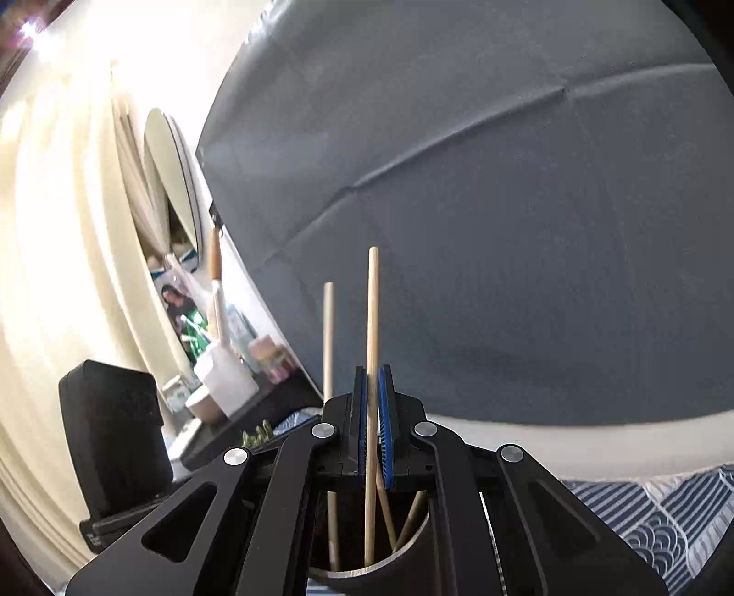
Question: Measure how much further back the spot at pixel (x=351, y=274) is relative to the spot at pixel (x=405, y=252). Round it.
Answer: Something like 3in.

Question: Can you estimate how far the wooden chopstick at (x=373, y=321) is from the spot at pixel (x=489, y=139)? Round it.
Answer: Roughly 6in in a straight line.

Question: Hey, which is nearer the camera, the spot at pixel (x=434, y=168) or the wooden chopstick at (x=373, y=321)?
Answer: That would be the wooden chopstick at (x=373, y=321).

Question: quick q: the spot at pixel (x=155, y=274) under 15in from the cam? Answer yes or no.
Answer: no

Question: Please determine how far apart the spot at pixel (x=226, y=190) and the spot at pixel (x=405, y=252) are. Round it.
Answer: approx 15in

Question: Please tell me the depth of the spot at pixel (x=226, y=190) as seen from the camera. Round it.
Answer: I'd say 18in.

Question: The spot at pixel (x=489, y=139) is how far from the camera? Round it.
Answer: It's about 6in away.

